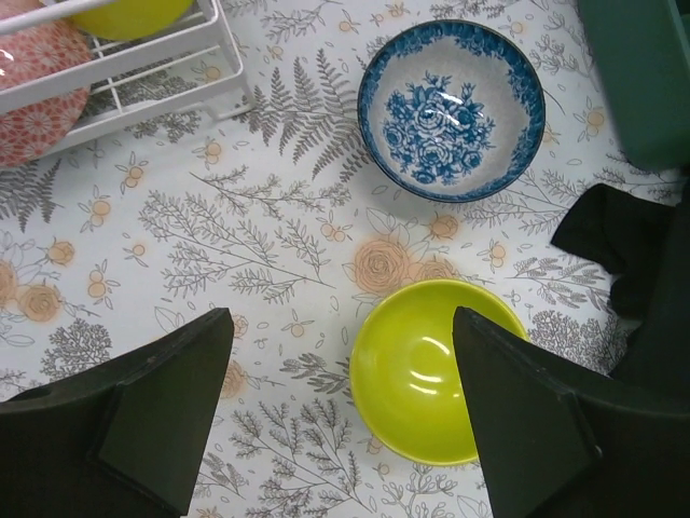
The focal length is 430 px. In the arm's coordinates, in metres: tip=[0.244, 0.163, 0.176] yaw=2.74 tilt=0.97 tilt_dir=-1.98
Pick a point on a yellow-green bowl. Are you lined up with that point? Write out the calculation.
Yellow-green bowl: at (408, 396)
Spot straight below the gripper: (342, 310)
Offset right in the picture ≈ 0.044 m
Offset up in the picture ≈ -0.057 m
Picture right, in the arm's axes = (cos(yaw), sin(yaw)) = (cos(2.74), sin(2.74)) = (-0.920, 0.391)
Picture up, in the arm's axes = (-sin(yaw), cos(yaw)) = (-0.391, -0.920)
Move = offset right · picture right + offset up · picture up = 0.044 · (-0.920, 0.391) + (-0.057) · (-0.391, -0.920) = (-0.018, 0.070) m
Target = tip + move = (0.244, 0.163) + (-0.018, 0.070) = (0.226, 0.233) m
Length of the move = √((-0.018)² + 0.070²) = 0.072 m
Lined up (within 0.02 m)? 0.072 ≥ 0.02, so no
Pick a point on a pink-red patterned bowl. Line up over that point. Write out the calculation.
Pink-red patterned bowl: at (35, 53)
Spot straight below the gripper: (342, 310)
Offset right in the picture ≈ -0.171 m
Offset up in the picture ≈ 0.144 m
Picture right, in the arm's axes = (cos(yaw), sin(yaw)) = (cos(2.74), sin(2.74)) = (-0.920, 0.391)
Picture up, in the arm's axes = (-sin(yaw), cos(yaw)) = (-0.391, -0.920)
Move = offset right · picture right + offset up · picture up = -0.171 · (-0.920, 0.391) + 0.144 · (-0.391, -0.920) = (0.101, -0.199) m
Target = tip + move = (0.244, 0.163) + (0.101, -0.199) = (0.345, -0.036) m
Length of the move = √(0.101² + (-0.199)²) = 0.223 m
Lined up before moving (within 0.02 m)? 0.223 ≥ 0.02, so no
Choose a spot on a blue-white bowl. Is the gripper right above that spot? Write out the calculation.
Blue-white bowl: at (451, 108)
Spot straight below the gripper: (342, 310)
Offset right in the picture ≈ 0.080 m
Offset up in the picture ≈ 0.148 m
Picture right, in the arm's axes = (cos(yaw), sin(yaw)) = (cos(2.74), sin(2.74)) = (-0.920, 0.391)
Picture up, in the arm's axes = (-sin(yaw), cos(yaw)) = (-0.391, -0.920)
Move = offset right · picture right + offset up · picture up = 0.080 · (-0.920, 0.391) + 0.148 · (-0.391, -0.920) = (-0.131, -0.105) m
Target = tip + move = (0.244, 0.163) + (-0.131, -0.105) = (0.113, 0.058) m
Length of the move = √((-0.131)² + (-0.105)²) = 0.168 m
Lined up (within 0.02 m)? 0.168 ≥ 0.02, so no
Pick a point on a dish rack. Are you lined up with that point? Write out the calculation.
Dish rack: at (199, 32)
Spot straight below the gripper: (342, 310)
Offset right in the picture ≈ -0.073 m
Offset up in the picture ≈ 0.143 m
Picture right, in the arm's axes = (cos(yaw), sin(yaw)) = (cos(2.74), sin(2.74)) = (-0.920, 0.391)
Picture up, in the arm's axes = (-sin(yaw), cos(yaw)) = (-0.391, -0.920)
Move = offset right · picture right + offset up · picture up = -0.073 · (-0.920, 0.391) + 0.143 · (-0.391, -0.920) = (0.011, -0.160) m
Target = tip + move = (0.244, 0.163) + (0.011, -0.160) = (0.255, 0.003) m
Length of the move = √(0.011² + (-0.160)²) = 0.160 m
Lined up (within 0.02 m)? 0.160 ≥ 0.02, so no
